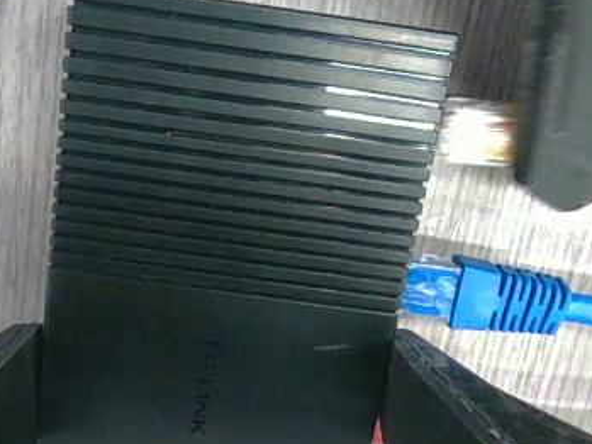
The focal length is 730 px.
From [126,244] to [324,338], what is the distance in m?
0.040

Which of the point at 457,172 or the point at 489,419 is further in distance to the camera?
the point at 457,172

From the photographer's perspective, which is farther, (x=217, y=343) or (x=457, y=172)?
(x=457, y=172)

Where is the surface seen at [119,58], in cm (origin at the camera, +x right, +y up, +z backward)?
(-3.0, 2.8, -12.2)

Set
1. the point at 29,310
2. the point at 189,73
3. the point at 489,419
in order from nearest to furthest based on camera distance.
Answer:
the point at 489,419 → the point at 189,73 → the point at 29,310

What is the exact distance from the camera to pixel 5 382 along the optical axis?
112 millimetres

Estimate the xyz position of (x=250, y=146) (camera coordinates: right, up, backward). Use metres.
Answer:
(-0.008, 0.013, -0.127)

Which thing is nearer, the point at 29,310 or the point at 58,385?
the point at 58,385

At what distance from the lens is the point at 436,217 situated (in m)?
0.164

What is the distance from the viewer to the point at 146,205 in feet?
0.419

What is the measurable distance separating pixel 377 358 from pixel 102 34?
0.076 meters

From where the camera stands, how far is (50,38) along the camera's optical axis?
5.69 inches

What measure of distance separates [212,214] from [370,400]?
0.047m

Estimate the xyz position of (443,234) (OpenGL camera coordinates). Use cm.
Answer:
(3.2, -0.3, -16.4)

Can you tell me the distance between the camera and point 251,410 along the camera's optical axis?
0.453 feet

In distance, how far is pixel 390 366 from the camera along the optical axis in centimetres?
13.3

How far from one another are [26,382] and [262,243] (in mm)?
48

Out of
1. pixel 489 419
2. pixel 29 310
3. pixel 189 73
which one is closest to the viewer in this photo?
pixel 489 419

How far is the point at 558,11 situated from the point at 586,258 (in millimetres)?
74

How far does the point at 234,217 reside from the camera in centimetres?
13.0

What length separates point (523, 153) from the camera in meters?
0.140

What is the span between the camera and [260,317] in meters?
0.134

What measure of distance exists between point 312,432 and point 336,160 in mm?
52
